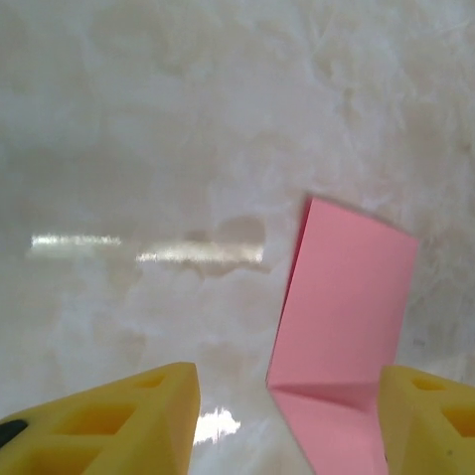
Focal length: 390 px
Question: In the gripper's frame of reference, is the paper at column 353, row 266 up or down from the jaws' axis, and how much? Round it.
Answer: down 4 cm

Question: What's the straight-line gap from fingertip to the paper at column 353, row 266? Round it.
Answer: about 14 cm

